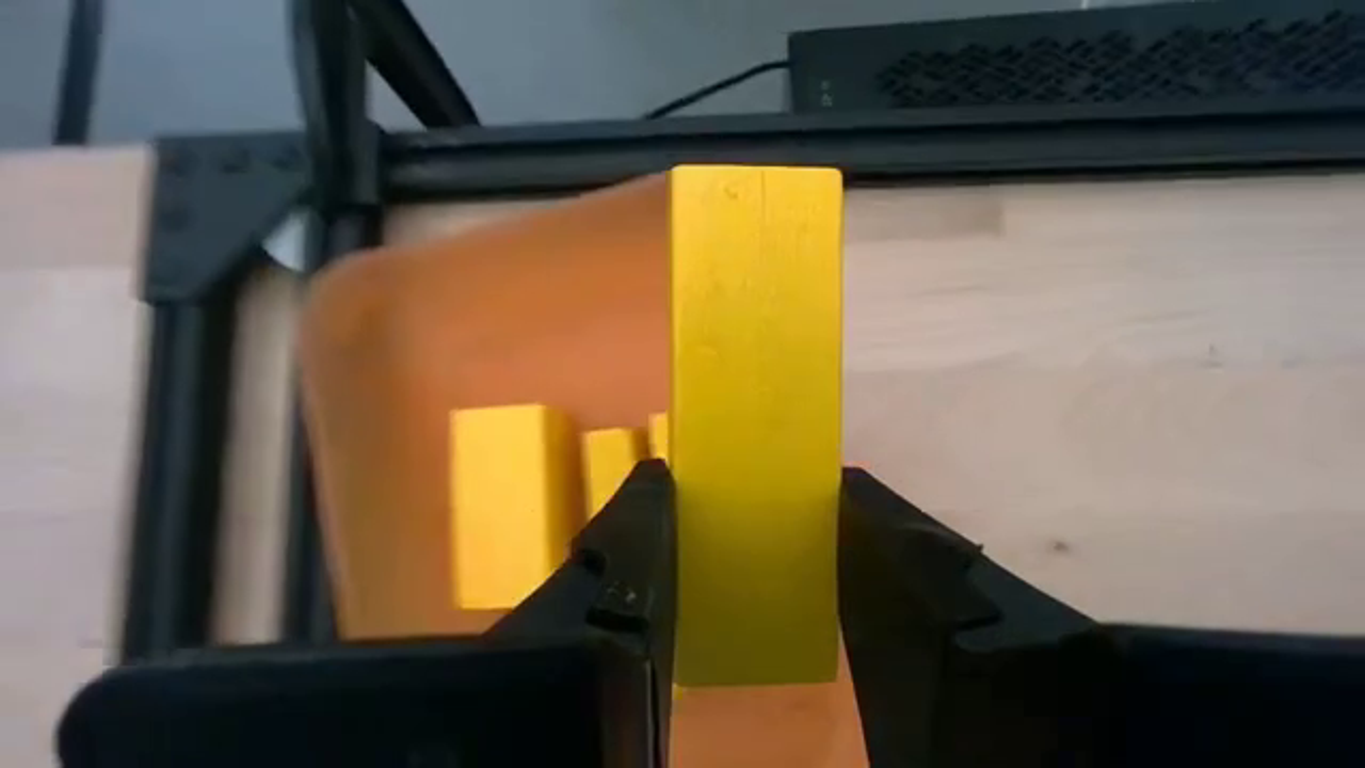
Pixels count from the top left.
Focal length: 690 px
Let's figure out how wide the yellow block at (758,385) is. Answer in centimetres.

2.3 centimetres

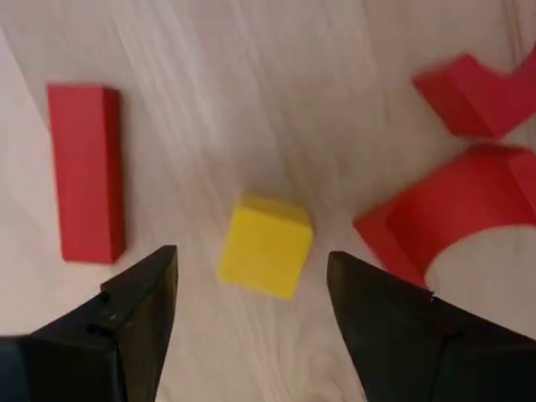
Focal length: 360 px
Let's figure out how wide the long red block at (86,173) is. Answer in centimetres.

2.7 centimetres

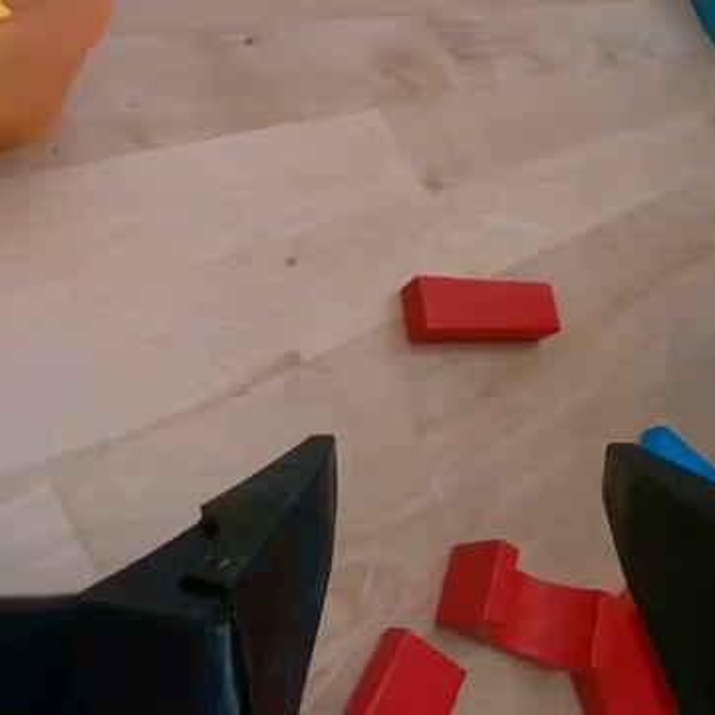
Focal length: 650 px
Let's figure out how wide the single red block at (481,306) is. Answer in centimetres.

2.8 centimetres

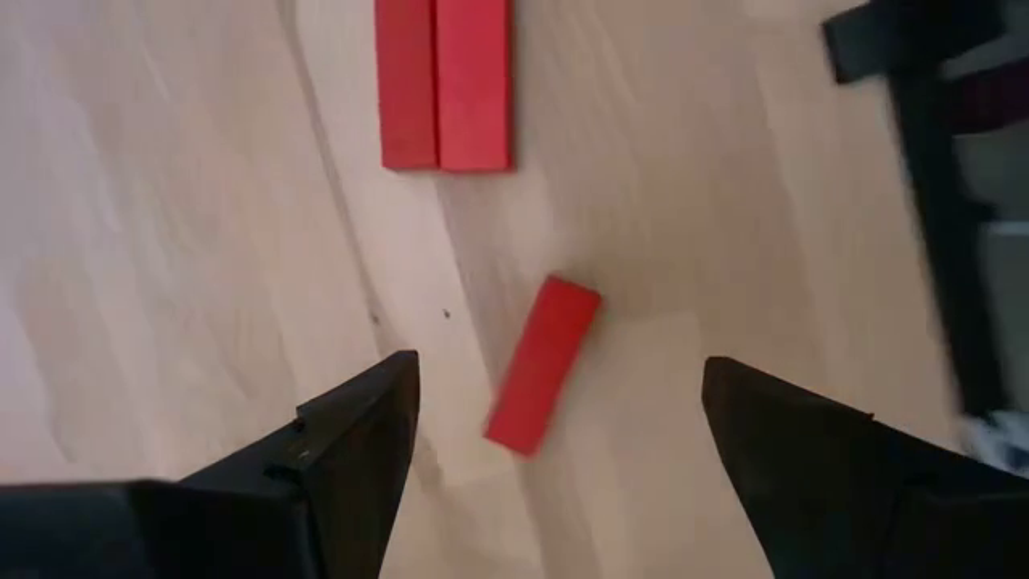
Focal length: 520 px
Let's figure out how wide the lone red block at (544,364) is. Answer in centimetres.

2.6 centimetres

